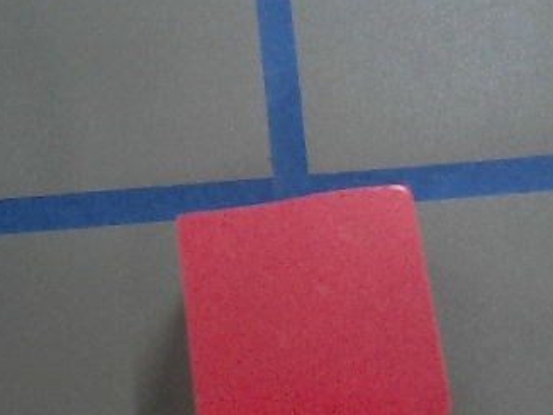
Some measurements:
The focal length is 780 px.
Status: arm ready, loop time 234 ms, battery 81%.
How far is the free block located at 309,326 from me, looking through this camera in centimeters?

15.8

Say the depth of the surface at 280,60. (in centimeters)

22.5

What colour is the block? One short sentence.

The block is pinkish red.

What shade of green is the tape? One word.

Blue

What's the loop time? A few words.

234 ms

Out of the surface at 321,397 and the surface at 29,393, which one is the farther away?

surface at 29,393

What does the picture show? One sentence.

A pinkish-red block sits on a grey surface, just below where two strips of blue tape meet.

